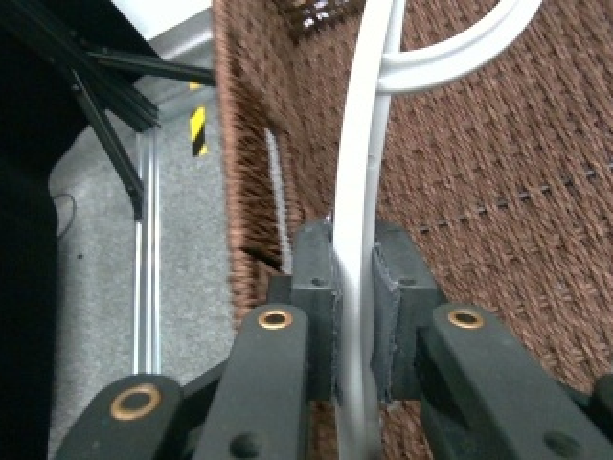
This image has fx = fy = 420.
[request] From the camera, how far is point (71,250)? I need it in centimetres. Number only.
[reply] 124.0
[request] What is the depth value of point (384,301)? I need it in centimetres. Number only.
[reply] 8.5
[request] Tell me the distance from the viewpoint to point (506,129). I need it in centimetres. Number only.
[reply] 22.8
[request] Let me know the depth of point (246,148). I need it in centimetres. Number only.
[reply] 14.7
[request] Is point (447,236) more remote from the camera than point (104,64)? Return a boolean.
[reply] false
[request] Between point (384,301) and point (246,148), how far is it? I need it in centimetres. Number only.
[reply] 8.5
[request] What's the distance from my viewpoint to point (156,313)? I need it in centimetres. Number only.
[reply] 102.1
